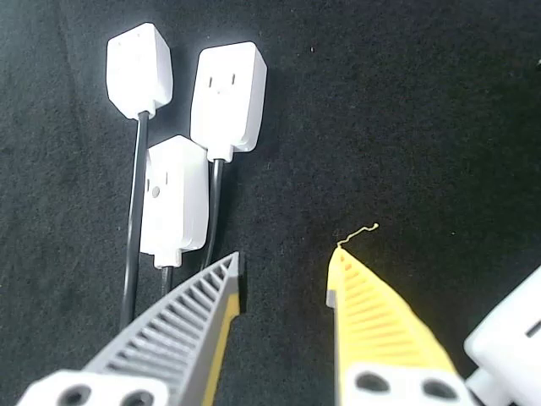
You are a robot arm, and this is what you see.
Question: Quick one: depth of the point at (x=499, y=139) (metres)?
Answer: 0.150 m

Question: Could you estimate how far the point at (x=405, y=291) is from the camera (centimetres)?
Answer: 14.4 cm

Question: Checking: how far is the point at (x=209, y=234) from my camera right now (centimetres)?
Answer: 16.8 cm

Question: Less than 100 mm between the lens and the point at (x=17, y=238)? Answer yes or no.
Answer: no

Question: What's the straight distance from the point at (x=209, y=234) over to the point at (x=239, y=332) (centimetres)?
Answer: 4.3 cm

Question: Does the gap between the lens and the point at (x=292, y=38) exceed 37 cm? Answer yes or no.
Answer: no

